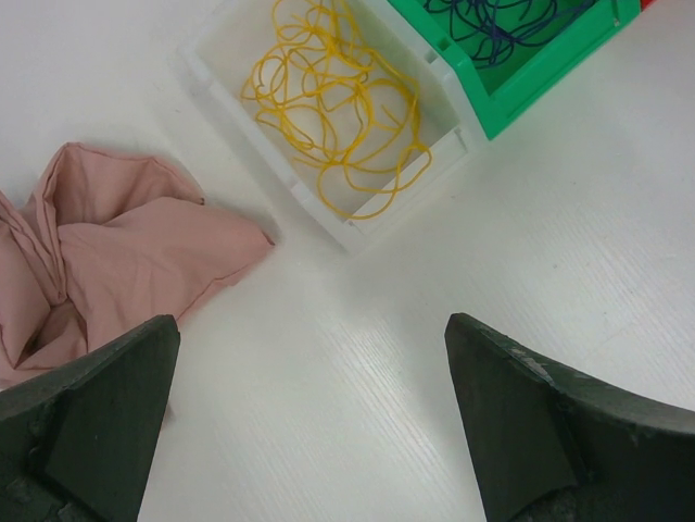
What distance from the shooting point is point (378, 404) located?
36.1 cm

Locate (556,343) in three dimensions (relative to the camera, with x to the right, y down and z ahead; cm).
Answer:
(14.8, 5.8, 34.3)

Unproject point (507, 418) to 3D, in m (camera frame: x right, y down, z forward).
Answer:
(0.035, 0.034, 0.104)

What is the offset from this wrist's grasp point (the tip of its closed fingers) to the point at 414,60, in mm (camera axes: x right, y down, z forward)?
(52, -141, 140)

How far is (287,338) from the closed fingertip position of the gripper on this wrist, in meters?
0.230

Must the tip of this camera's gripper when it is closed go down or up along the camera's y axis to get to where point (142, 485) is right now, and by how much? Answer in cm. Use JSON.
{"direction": "down", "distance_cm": 3.8}

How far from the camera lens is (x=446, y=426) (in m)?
0.353

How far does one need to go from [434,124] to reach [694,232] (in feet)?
0.623

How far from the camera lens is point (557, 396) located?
8.4 centimetres

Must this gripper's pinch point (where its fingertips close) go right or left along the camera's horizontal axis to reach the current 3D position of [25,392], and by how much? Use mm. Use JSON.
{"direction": "left", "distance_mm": 48}

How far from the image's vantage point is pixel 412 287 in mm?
358

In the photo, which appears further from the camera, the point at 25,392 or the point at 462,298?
the point at 462,298

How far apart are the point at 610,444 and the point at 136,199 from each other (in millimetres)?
383

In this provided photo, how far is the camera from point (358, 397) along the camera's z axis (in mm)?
363

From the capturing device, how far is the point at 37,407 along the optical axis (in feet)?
0.241

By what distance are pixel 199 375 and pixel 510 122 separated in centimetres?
30.6

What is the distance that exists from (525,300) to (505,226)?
0.181 ft

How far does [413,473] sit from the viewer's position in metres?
0.356

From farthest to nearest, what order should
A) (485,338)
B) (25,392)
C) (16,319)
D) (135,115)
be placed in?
(135,115) > (16,319) > (485,338) > (25,392)

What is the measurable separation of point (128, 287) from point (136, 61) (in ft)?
0.655

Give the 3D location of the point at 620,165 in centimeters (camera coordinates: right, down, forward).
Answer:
(19.0, -6.6, 33.8)

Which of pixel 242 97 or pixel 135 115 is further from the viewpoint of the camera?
pixel 135 115

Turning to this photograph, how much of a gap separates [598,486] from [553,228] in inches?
11.76

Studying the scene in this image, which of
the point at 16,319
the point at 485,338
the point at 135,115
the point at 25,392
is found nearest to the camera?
the point at 25,392

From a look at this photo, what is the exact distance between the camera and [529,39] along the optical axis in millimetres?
343

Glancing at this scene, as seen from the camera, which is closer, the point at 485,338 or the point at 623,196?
the point at 485,338

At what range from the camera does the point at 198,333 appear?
0.383m
